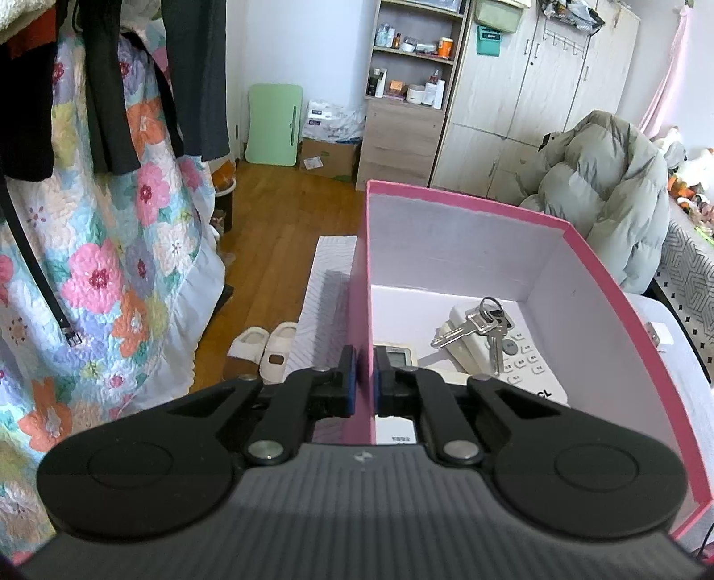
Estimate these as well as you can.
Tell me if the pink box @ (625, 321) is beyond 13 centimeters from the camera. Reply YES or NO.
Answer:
YES.
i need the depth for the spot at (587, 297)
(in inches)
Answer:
Approximately 9.5 inches.
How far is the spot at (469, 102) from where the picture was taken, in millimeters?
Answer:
Approximately 1636 millimeters.
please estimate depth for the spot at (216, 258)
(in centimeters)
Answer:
Approximately 104.3 centimeters.
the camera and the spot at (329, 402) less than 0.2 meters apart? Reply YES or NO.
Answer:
YES.
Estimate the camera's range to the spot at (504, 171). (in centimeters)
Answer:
Approximately 187.0 centimeters.
